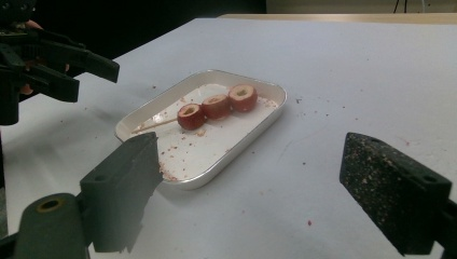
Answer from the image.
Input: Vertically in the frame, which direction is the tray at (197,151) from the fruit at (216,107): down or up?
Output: down
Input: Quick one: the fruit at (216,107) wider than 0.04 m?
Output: no
